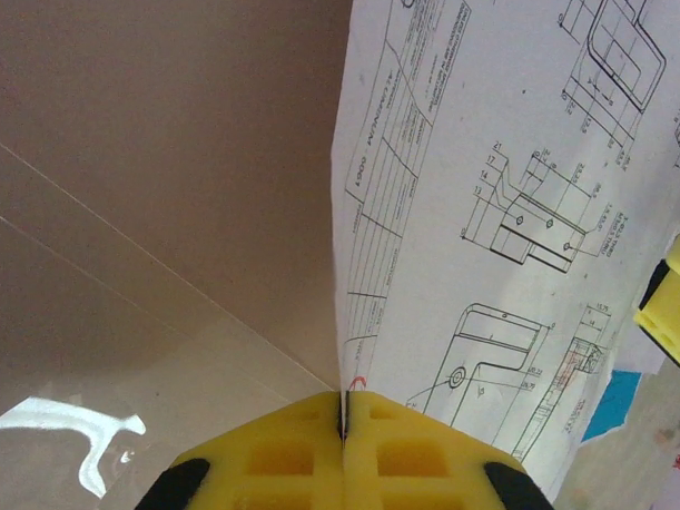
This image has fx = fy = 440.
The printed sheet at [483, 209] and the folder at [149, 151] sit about 9.6 centimetres from each other.
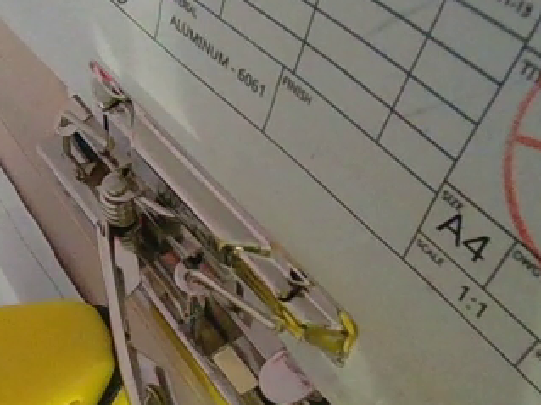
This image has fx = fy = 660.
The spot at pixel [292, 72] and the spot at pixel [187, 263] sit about 5.3 centimetres from each other.
